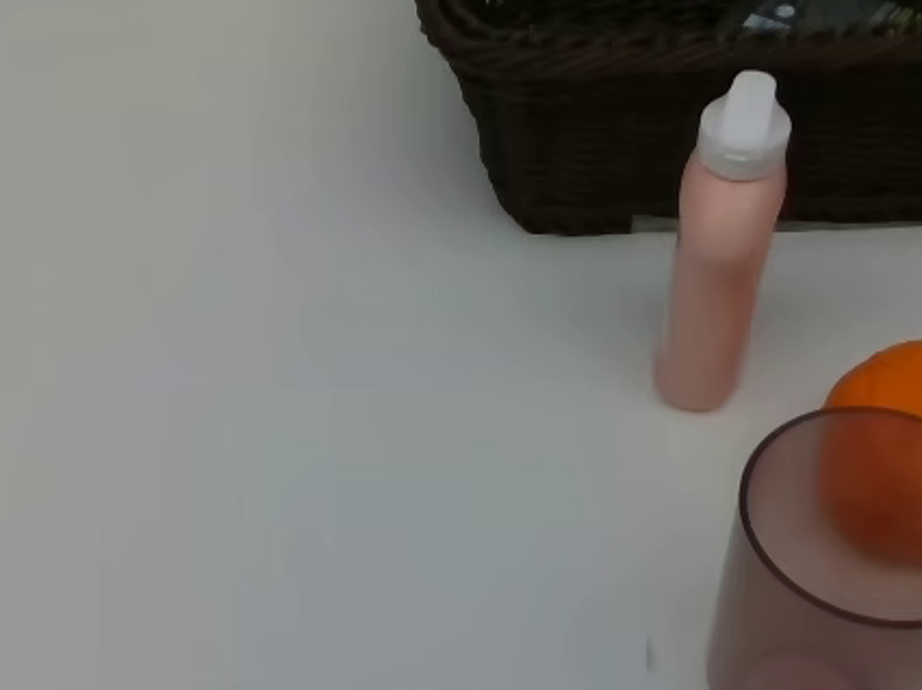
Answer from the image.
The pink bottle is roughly 3 centimeters across.
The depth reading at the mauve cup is 37 centimeters.
